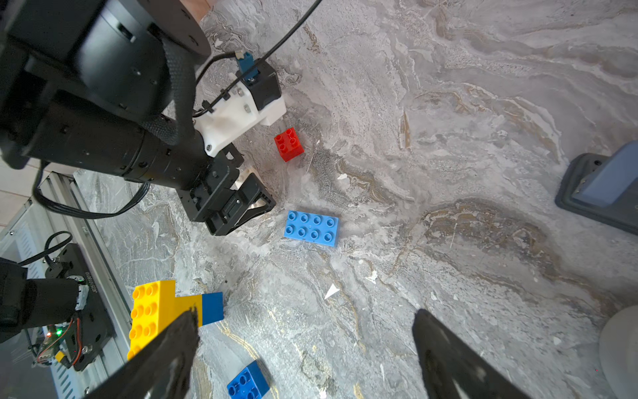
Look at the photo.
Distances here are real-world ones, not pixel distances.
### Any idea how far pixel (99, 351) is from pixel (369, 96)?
around 525mm

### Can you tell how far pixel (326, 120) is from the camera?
around 332mm

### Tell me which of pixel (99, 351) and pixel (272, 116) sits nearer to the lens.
pixel (272, 116)

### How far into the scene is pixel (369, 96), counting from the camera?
around 322mm

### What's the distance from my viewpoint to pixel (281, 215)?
around 309mm

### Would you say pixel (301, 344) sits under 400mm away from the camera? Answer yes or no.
yes

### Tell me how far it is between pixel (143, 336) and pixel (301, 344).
around 156mm

